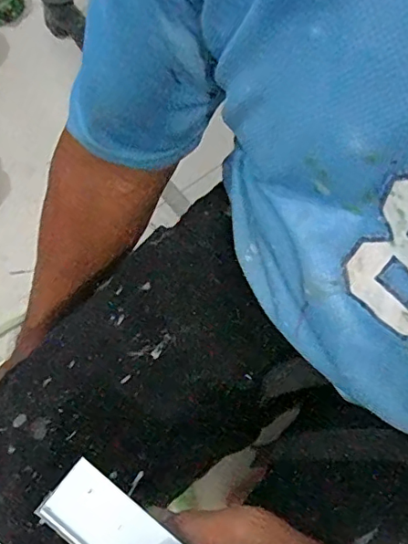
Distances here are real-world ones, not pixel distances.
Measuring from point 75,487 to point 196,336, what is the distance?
0.164 m

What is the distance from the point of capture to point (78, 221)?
1.581 ft

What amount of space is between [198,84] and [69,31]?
739 mm

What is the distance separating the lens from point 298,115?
0.256 metres

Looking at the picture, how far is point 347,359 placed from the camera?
32.0 centimetres

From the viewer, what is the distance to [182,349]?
0.389 m

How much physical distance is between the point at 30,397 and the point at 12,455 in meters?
0.044

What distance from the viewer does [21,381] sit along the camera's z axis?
1.266 ft

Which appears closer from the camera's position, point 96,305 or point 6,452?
point 6,452

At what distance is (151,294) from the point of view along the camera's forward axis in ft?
1.305

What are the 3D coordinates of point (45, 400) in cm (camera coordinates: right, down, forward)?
(-11.5, 9.4, 36.0)

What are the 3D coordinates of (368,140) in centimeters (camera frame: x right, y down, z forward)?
(6.8, -5.4, 24.0)

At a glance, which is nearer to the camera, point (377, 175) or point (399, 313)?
point (377, 175)

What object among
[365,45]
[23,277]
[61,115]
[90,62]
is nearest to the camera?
[365,45]

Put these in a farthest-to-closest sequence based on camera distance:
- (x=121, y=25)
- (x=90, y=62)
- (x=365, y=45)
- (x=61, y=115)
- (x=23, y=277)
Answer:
(x=61, y=115) > (x=23, y=277) > (x=90, y=62) > (x=121, y=25) > (x=365, y=45)

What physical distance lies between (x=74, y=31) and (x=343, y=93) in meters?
0.872

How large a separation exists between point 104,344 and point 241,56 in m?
0.214

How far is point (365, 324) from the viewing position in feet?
0.987

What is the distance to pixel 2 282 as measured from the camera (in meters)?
0.820

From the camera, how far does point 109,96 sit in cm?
38.3

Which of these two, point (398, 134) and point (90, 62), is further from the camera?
point (90, 62)

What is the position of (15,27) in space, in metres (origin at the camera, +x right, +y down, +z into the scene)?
(-0.358, -0.449, 1.018)
